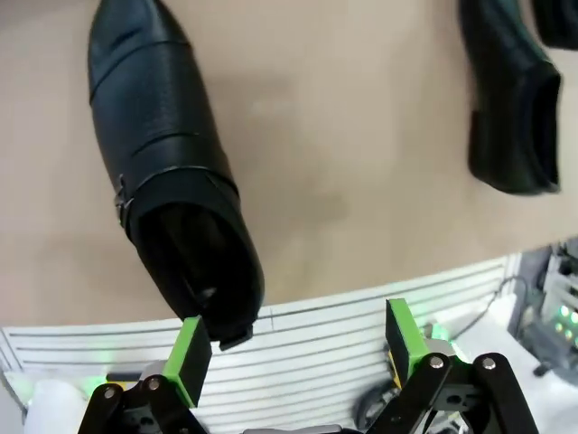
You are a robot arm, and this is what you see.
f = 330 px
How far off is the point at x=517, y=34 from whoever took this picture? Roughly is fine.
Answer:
In this image, the depth of the point at x=517, y=34 is roughly 21 cm.
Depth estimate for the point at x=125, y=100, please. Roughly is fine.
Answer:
Looking through the camera, the point at x=125, y=100 is about 18 cm away.
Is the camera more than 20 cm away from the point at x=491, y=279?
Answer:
yes
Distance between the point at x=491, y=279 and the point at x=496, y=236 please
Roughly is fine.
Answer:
The real-world distance between the point at x=491, y=279 and the point at x=496, y=236 is approximately 28 cm.
